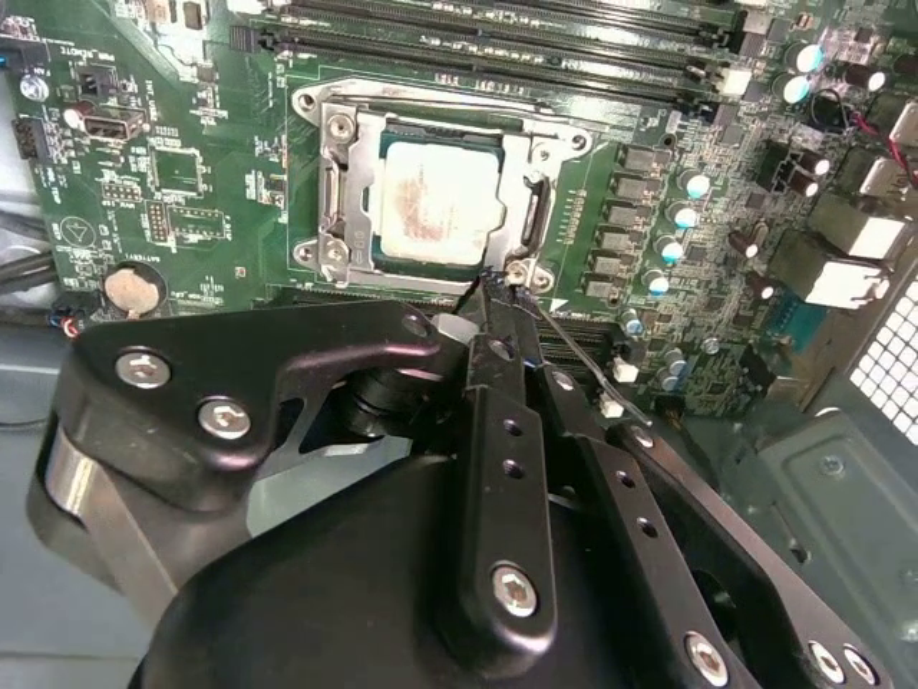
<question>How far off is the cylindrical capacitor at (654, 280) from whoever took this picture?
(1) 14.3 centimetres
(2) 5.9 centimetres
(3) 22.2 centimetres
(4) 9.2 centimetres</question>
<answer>(3) 22.2 centimetres</answer>
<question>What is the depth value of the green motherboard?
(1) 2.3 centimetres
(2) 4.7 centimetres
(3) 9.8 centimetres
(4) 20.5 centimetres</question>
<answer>(4) 20.5 centimetres</answer>
